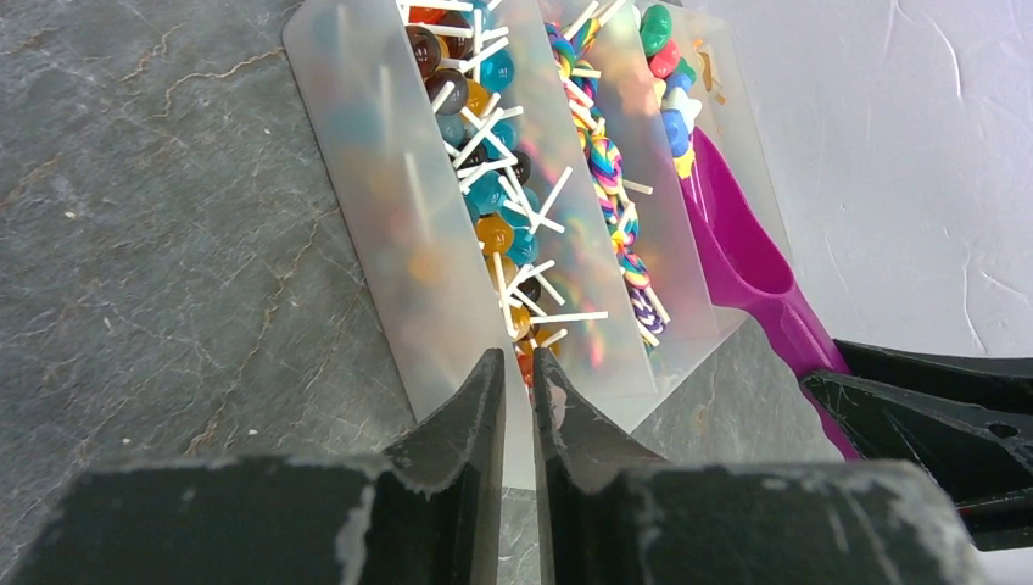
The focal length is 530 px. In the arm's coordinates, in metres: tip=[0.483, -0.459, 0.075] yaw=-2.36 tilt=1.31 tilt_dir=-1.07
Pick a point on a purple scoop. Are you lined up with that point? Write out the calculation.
Purple scoop: at (750, 280)
Going straight down, the gripper lands at: (429, 377)
Offset right in the image: about 0.170 m
Offset up in the image: about 0.064 m
Image right, in the arm's axes = (cos(yaw), sin(yaw)) = (cos(-2.36), sin(-2.36)) = (-0.710, -0.704)
Image up, in the arm's axes = (-sin(yaw), cos(yaw)) = (0.704, -0.710)
Move = offset right * image right + offset up * image up = 0.170 * (-0.710, -0.704) + 0.064 * (0.704, -0.710) = (-0.076, -0.165) m
Target = tip + move = (0.483, -0.459) + (-0.076, -0.165) = (0.407, -0.624) m
Length of the move = sqrt((-0.076)^2 + (-0.165)^2) = 0.182 m
Lined up (within 0.02 m)? 0.182 >= 0.02, so no
